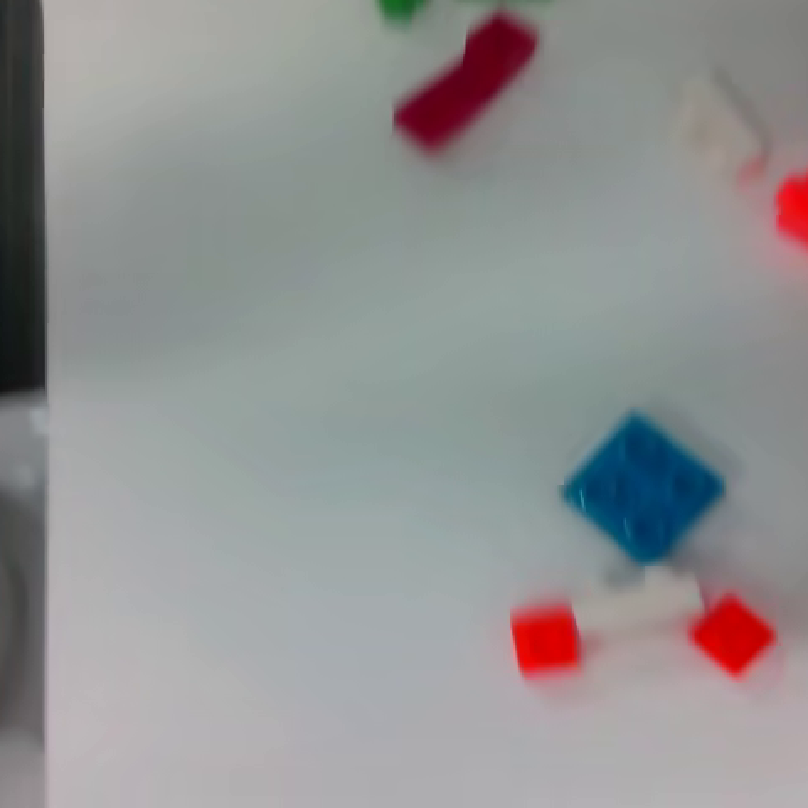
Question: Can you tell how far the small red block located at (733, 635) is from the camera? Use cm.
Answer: Maybe 26.1 cm.

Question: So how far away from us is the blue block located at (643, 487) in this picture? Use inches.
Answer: The camera is 10.6 in from the blue block located at (643, 487).

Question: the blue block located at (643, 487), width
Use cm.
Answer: 3.0 cm wide.

